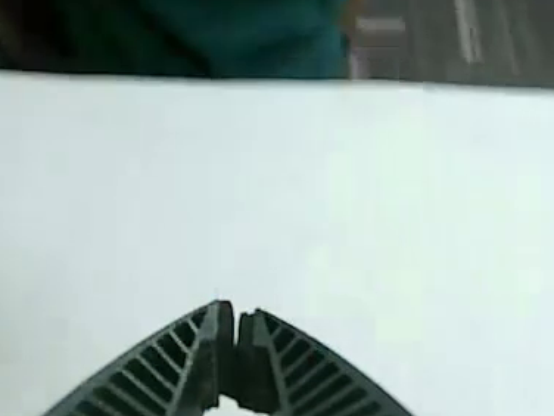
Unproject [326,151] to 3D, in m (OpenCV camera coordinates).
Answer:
(0.030, -0.034, 0.403)

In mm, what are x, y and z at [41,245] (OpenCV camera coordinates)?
(-132, 21, 370)

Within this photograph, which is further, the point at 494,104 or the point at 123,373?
the point at 494,104

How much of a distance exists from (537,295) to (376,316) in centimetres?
8.7

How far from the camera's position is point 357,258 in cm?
37.1

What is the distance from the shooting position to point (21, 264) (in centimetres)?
36.5

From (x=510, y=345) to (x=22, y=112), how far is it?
0.315m

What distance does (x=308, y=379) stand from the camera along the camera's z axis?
110mm

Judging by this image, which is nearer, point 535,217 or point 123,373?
point 123,373

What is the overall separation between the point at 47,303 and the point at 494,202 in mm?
255

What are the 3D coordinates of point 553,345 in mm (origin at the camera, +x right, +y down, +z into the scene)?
(142, 71, 352)

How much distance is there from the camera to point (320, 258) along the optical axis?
0.370 meters

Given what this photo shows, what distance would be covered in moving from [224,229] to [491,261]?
148mm

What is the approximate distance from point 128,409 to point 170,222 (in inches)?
11.07

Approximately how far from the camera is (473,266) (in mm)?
371

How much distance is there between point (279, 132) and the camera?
41.0cm

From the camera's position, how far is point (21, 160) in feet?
1.303

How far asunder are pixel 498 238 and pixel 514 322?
0.159 ft

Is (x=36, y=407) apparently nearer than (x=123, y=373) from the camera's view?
No

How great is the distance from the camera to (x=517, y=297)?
1.192 feet

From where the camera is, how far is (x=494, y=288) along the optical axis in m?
0.365
